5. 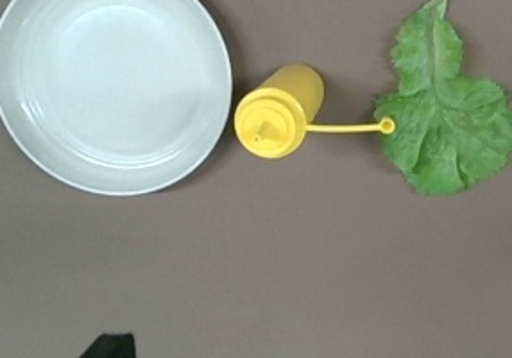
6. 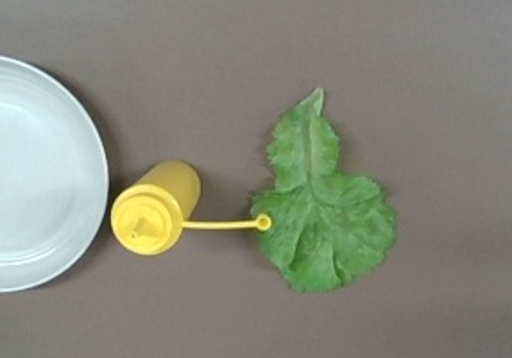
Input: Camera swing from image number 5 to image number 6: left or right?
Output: right
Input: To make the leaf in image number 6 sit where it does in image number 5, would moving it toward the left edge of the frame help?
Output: no
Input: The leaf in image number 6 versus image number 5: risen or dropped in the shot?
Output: dropped
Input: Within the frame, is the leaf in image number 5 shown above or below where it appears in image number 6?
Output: above
